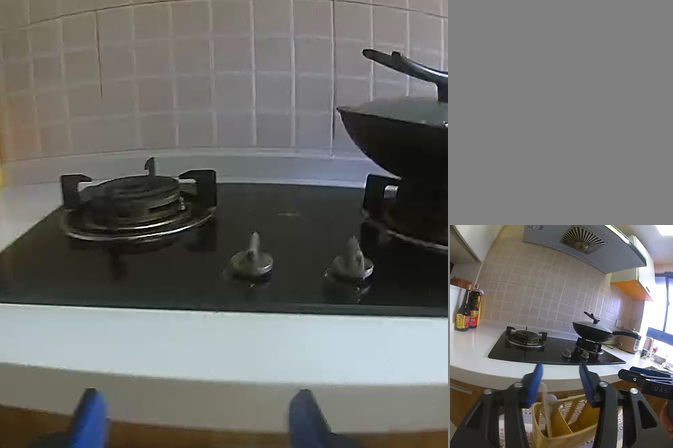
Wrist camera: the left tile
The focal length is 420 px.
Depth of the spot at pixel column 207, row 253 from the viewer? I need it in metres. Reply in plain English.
The spot at pixel column 207, row 253 has a depth from the camera of 0.459 metres.
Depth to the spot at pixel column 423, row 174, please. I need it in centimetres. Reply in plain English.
The spot at pixel column 423, row 174 lies at roughly 46.4 centimetres from the camera.
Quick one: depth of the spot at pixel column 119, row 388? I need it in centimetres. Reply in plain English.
The spot at pixel column 119, row 388 sits 28.0 centimetres from the camera.
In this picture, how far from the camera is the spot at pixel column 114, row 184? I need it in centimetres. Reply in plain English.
The spot at pixel column 114, row 184 appears at a camera distance of 59.5 centimetres.
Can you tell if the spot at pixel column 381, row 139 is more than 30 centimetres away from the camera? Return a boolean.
True
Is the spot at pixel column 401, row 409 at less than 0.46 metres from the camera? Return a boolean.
True
